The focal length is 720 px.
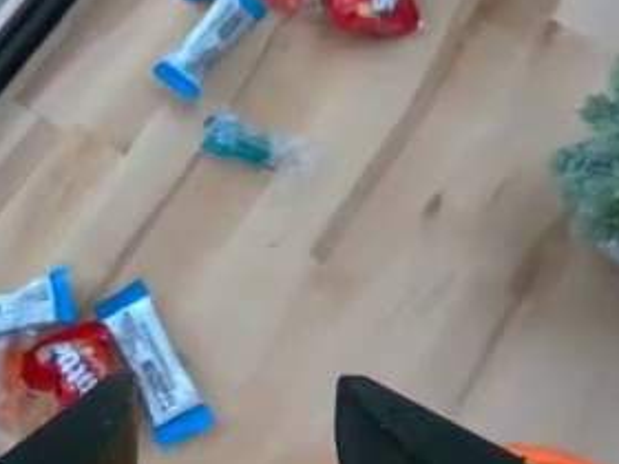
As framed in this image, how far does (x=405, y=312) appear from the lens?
0.442 metres

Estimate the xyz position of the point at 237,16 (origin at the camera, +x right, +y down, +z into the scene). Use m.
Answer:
(-0.049, -0.140, 0.476)

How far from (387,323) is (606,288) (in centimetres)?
13.0

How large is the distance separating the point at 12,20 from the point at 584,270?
39.5cm

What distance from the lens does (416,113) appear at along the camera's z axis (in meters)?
0.482

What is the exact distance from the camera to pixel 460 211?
0.465 meters

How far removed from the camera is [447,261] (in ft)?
1.490

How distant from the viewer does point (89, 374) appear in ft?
1.253

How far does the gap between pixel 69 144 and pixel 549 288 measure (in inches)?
12.14

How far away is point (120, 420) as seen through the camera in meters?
0.084

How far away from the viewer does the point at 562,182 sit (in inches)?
15.90

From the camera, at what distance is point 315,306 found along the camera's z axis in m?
0.437

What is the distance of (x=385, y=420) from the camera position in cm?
9.0

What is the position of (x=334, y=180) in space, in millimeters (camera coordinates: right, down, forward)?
(14, -32, 463)

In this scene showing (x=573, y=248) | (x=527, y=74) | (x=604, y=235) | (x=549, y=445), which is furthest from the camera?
(x=527, y=74)

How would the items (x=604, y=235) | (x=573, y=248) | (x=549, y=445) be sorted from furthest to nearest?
(x=573, y=248) → (x=549, y=445) → (x=604, y=235)

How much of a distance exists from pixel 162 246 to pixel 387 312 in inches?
5.58

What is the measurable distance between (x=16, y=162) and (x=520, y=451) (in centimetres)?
33.7

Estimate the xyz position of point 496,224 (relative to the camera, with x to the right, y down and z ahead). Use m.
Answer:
(0.110, -0.004, 0.465)

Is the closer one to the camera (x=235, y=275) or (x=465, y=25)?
(x=235, y=275)

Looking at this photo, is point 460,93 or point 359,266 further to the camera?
point 460,93

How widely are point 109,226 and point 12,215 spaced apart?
64mm

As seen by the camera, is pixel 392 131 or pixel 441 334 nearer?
pixel 441 334
